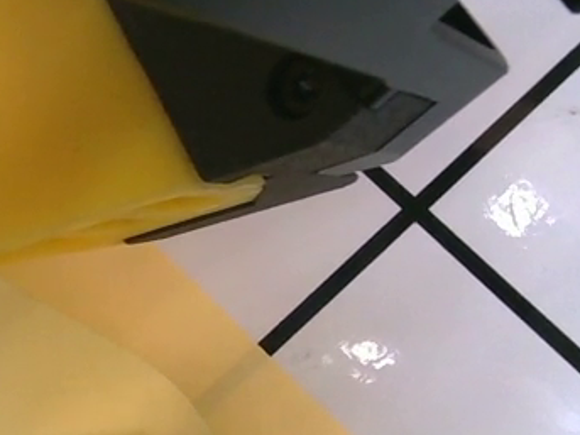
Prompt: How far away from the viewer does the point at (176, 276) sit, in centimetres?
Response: approx. 14.6 cm

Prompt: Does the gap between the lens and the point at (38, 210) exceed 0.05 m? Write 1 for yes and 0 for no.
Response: 1

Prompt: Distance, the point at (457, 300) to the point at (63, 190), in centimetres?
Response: approx. 9.4 cm

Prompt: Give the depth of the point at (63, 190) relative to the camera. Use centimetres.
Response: approx. 7.8 cm

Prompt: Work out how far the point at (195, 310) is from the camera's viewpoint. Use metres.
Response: approx. 0.144 m

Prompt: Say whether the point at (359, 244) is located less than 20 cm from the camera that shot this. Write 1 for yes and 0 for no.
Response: 1

